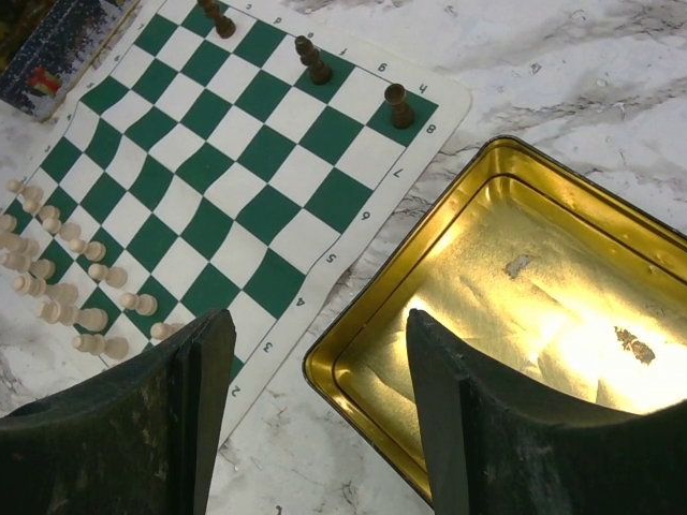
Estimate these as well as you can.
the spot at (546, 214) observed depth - 27.7 cm
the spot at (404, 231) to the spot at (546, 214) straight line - 8.6 cm
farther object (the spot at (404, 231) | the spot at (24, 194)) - the spot at (24, 194)
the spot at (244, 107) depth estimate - 37.3 cm
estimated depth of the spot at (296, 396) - 29.8 cm
